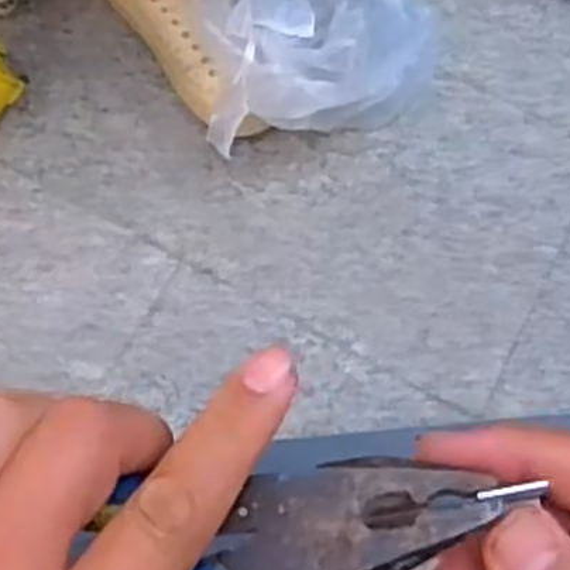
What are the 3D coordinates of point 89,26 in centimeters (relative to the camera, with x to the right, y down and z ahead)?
(-19.6, -26.0, 102.2)

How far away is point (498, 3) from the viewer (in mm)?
1045

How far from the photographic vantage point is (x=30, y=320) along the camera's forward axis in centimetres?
90.6

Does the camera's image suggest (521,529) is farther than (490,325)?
No

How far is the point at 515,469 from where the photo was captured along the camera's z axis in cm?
27.8

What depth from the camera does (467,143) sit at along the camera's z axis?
0.99 meters

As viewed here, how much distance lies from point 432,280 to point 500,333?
0.247 feet

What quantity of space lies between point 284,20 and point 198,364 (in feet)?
1.06

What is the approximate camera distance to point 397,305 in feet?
3.02

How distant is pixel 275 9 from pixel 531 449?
2.401 ft

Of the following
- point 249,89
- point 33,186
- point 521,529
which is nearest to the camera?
point 521,529

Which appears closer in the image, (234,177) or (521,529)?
(521,529)

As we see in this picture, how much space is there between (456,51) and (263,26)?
21.1 centimetres

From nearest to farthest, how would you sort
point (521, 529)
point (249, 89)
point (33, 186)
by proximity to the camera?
point (521, 529)
point (249, 89)
point (33, 186)

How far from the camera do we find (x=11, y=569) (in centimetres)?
25.3

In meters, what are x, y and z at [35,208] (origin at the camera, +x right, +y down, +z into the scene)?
(-0.228, -0.071, 0.944)

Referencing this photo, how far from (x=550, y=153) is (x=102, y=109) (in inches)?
17.04

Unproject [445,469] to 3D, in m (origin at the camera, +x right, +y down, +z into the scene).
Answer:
(0.041, 0.047, 0.271)

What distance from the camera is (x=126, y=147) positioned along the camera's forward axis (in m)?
0.98

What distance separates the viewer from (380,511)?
28.0 centimetres

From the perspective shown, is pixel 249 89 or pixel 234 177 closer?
pixel 249 89

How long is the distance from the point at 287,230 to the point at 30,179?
0.24 metres

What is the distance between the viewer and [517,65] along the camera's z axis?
3.328 feet
